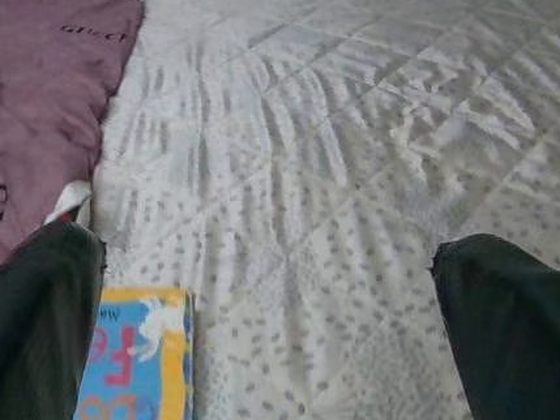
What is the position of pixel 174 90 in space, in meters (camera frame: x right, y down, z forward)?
(-0.131, -0.146, 0.647)

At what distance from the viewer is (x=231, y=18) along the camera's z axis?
0.804m

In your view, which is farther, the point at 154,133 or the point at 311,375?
the point at 154,133

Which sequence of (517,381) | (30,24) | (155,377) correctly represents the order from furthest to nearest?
(30,24) → (155,377) → (517,381)

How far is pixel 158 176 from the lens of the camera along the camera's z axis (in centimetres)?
52.4

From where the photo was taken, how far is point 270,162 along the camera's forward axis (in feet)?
1.768

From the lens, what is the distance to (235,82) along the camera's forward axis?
660 mm

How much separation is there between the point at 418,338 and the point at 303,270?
102 millimetres

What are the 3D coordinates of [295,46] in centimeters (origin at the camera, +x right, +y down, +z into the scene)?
(2.0, -22.2, 73.0)

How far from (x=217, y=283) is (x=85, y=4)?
0.581 metres

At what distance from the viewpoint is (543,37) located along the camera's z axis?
2.444ft

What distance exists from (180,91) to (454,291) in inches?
23.19

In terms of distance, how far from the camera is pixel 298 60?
701mm

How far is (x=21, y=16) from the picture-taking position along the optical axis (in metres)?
0.767

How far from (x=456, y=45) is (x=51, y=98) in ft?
1.698

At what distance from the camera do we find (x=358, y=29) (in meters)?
0.767

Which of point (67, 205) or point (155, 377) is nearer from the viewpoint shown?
point (155, 377)

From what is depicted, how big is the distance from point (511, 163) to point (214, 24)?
1.538ft

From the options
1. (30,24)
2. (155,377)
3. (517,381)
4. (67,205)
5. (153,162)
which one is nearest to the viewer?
(517,381)

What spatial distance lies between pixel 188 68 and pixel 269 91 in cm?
12.4

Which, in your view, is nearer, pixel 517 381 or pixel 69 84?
pixel 517 381

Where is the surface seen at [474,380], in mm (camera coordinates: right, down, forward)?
(33, 29, 92)

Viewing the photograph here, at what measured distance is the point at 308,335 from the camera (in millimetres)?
388
